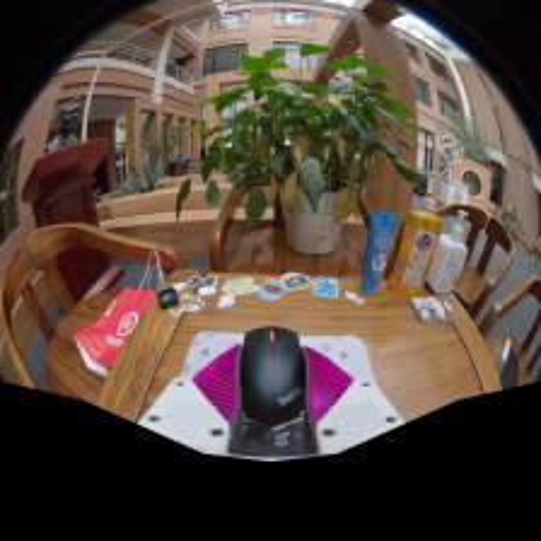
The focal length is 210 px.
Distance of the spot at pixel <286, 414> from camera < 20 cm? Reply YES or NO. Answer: YES
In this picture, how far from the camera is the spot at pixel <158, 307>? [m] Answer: 0.349 m
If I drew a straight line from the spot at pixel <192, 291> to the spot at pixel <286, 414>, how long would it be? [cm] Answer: 33.1 cm
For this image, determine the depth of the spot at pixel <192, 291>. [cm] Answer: 39.6 cm
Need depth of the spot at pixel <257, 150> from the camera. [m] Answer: 0.662 m
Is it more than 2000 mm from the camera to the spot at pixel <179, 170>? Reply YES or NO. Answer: YES
